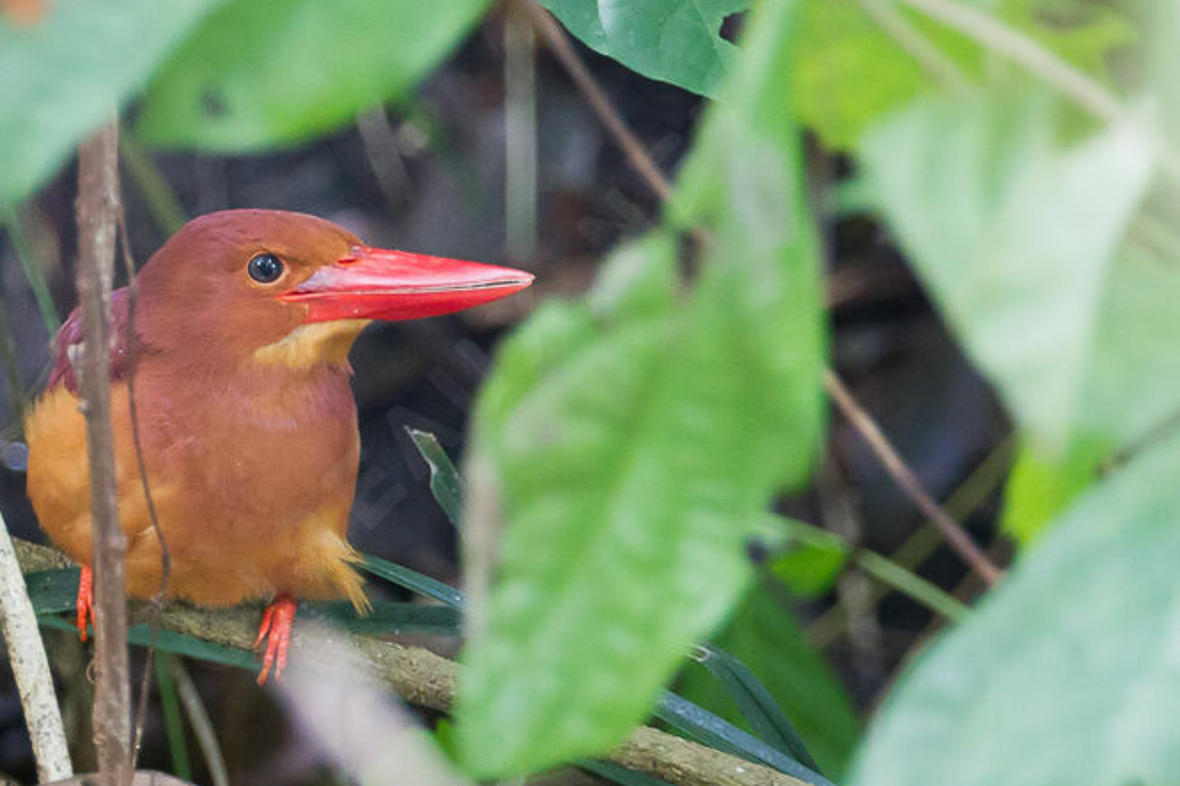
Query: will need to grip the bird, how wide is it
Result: 7.5 centimeters
